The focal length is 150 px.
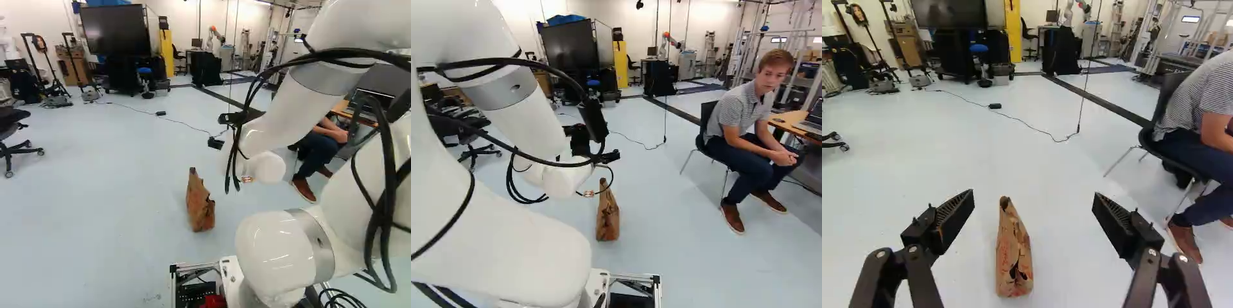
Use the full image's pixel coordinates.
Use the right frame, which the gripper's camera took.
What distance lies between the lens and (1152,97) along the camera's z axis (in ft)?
10.258

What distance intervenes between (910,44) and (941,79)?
1.463 meters

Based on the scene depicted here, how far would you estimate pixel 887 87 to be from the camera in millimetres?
3178

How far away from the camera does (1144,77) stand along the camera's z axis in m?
4.007

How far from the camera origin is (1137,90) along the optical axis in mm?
3465

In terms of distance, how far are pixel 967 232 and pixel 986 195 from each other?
0.978 ft

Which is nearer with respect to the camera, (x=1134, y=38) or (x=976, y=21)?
(x=976, y=21)

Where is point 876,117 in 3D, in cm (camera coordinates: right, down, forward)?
(-234.2, -63.7, 222.7)

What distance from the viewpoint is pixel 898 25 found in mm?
3611

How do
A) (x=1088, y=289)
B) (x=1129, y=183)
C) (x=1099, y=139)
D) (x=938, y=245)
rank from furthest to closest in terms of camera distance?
(x=1099, y=139) → (x=1129, y=183) → (x=1088, y=289) → (x=938, y=245)

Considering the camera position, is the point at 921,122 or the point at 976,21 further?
the point at 976,21

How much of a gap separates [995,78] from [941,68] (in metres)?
1.521

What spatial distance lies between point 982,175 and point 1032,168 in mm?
455

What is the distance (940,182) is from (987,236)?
0.667 m

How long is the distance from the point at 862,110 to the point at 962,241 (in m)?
3.088

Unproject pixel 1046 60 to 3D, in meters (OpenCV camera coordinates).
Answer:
(0.341, -2.792, 4.262)

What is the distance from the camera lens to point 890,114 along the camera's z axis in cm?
231.6

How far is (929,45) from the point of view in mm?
4617

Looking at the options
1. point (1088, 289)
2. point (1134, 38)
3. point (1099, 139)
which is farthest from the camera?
point (1134, 38)

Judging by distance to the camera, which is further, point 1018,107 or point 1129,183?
point 1018,107

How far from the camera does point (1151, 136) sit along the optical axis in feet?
3.379

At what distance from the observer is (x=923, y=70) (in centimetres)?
332.6

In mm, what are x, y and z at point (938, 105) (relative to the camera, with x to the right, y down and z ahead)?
(-1581, -921, 2554)
